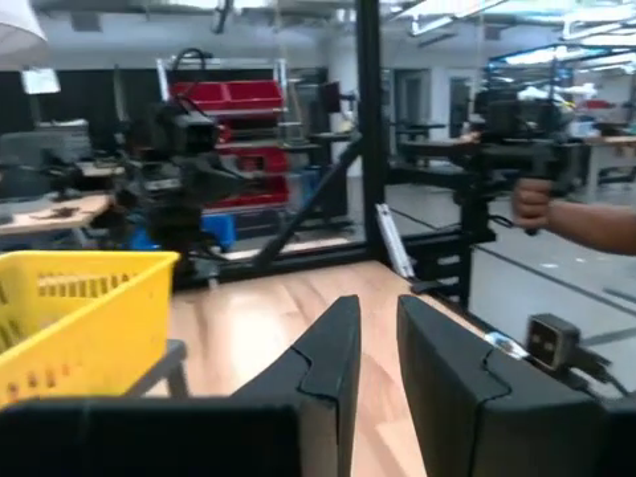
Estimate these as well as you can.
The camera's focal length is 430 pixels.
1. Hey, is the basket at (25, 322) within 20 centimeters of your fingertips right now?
No.
